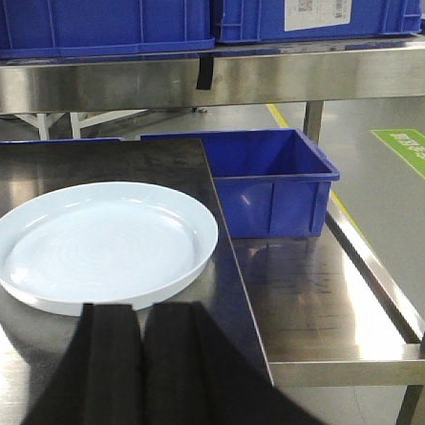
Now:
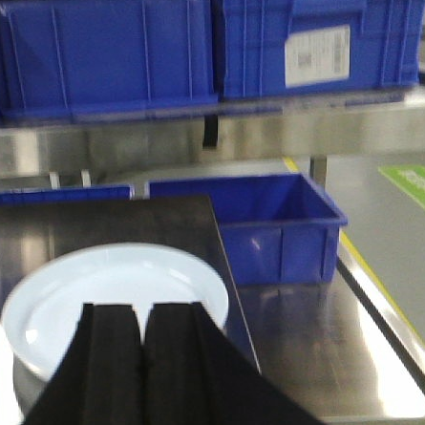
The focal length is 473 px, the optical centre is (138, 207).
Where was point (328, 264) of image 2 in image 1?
[317, 218]
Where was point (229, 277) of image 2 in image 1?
[220, 216]
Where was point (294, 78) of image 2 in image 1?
[294, 23]
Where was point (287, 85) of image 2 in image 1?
[286, 29]
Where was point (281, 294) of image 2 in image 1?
[269, 247]
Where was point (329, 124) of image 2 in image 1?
[327, 66]
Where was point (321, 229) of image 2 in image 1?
[313, 184]
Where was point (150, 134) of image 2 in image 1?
[142, 72]
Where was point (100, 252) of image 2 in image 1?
[88, 189]
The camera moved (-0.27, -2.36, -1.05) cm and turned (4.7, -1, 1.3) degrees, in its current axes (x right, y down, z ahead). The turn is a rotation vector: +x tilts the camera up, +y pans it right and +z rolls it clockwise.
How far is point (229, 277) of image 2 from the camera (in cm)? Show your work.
Match in image 1: (220, 216)
Lens distortion: small
Without the rotation = (220, 216) rotated by (-4.7, 1, -1.3) degrees = (230, 253)
Disparity in y = 253 - 277 = -24 px
Pixels from centre = 253 - 207 = 46 px
Depth = (focal length * move down - pixels from centre * move ahead) / disparity = (473 * (-2.36) - 46 * (-1.05)) / (-24) = (-1116.28 - (-48.3)) / (-24) = -1067.98 / (-24) = 44.5 cm
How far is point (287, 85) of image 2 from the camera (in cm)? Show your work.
Match in image 1: (286, 29)
Lens distortion: small
Without the rotation = (286, 29) rotated by (-4.7, 1, -1.3) degrees = (287, 68)
Disparity in y = 68 - 85 = -17 px
Pixels from centre = 68 - 207 = -139 px
Depth = (focal length * move down - pixels from centre * move ahead) / disparity = (473 * (-2.36) - (-139) * (-1.05)) / (-17) = (-1116.28 - 145.95) / (-17) = -1262.23 / (-17) = 74.2 cm
